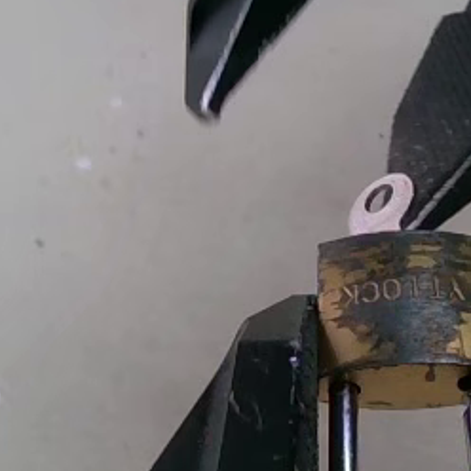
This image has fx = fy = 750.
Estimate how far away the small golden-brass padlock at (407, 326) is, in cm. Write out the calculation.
Real span ≈ 2.4 cm
Endpoints: (407, 232), (407, 407)
Span in the image = 407 - 232 = 175 px
Distance from the camera = focal length · real span / span in the image = 750 · 2.4 / 175 = 10.3 cm
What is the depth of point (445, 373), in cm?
9.5
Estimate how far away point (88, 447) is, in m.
0.175
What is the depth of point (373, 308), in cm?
9.7
